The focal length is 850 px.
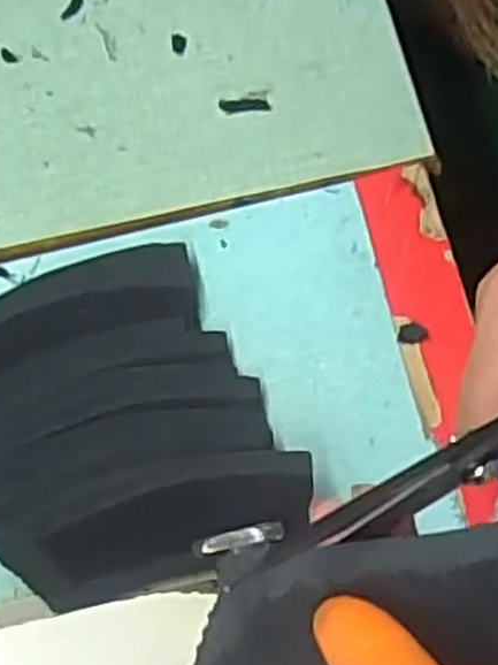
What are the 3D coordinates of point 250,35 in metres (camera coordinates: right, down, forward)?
(-0.001, -0.180, 0.550)

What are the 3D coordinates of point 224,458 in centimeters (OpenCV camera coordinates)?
(-1.3, 6.7, 45.1)

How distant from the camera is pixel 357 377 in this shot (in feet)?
1.630

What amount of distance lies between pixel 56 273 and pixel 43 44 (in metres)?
0.145

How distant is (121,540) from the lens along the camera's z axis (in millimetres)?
434

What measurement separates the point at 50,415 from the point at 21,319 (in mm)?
57

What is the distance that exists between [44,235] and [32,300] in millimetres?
42

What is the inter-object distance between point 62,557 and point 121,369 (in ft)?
0.361

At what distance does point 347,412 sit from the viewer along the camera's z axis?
0.491 meters

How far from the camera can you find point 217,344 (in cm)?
48.3

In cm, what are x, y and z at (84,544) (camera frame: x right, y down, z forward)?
(-8.5, 11.0, 43.0)

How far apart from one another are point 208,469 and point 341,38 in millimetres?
283

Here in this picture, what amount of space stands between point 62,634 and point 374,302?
276mm

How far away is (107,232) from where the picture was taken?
503mm

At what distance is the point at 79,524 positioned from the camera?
1.412 feet

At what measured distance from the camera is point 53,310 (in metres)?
0.474

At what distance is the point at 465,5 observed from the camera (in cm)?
138.6

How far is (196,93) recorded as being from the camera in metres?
0.536
